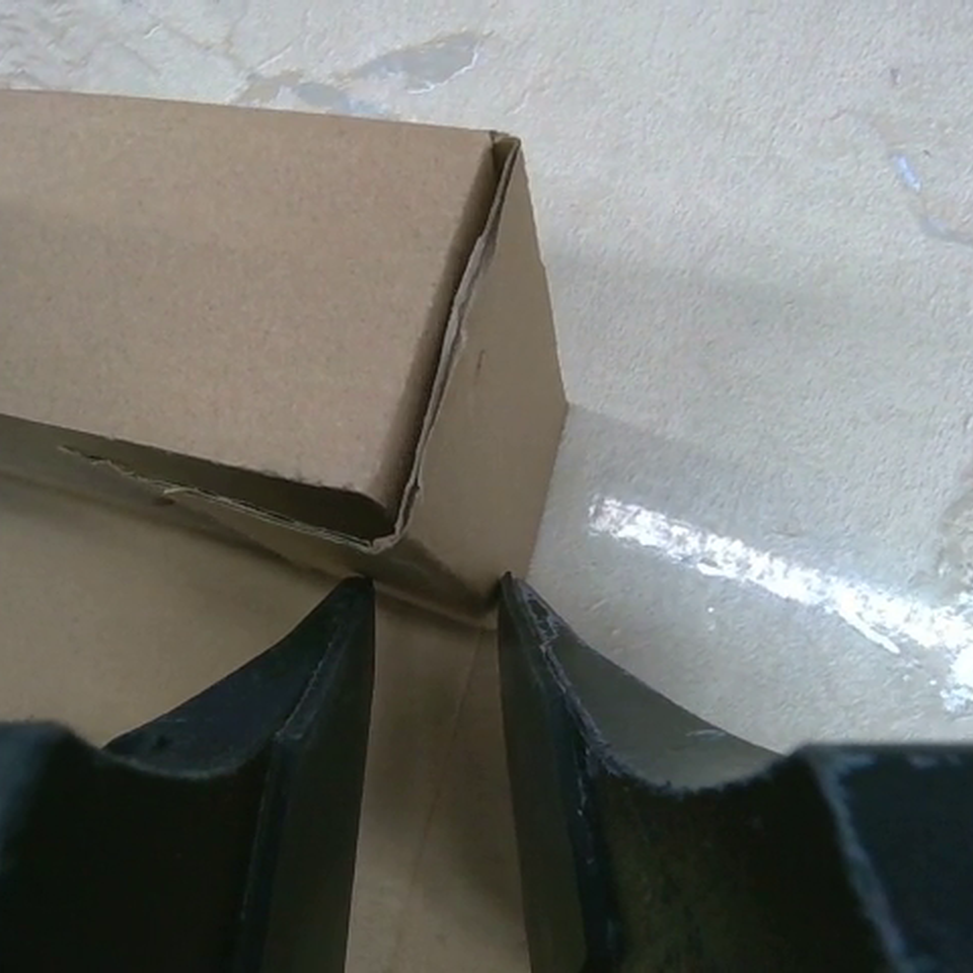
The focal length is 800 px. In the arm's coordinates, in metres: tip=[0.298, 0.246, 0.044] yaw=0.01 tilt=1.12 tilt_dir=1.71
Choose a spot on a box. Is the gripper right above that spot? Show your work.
Box: at (264, 325)
Going straight down, the gripper lands at: (432, 594)
Gap right in the picture ≈ -0.003 m
Gap up in the picture ≈ 0.025 m
Picture right, in the arm's axes = (cos(yaw), sin(yaw)) = (cos(0.01), sin(0.01)) = (1.000, 0.010)
Picture up, in the arm's axes = (-sin(yaw), cos(yaw)) = (-0.010, 1.000)
Move = gap right × picture right + gap up × picture up = -0.003 × (1.000, 0.010) + 0.025 × (-0.010, 1.000) = (-0.003, 0.025) m
New position = tip + move = (0.298, 0.246) + (-0.003, 0.025) = (0.295, 0.271) m
Distance to move = √((-0.003)² + 0.025²) = 0.025 m
Lined up (within 0.02 m)? 0.025 ≥ 0.02, so no
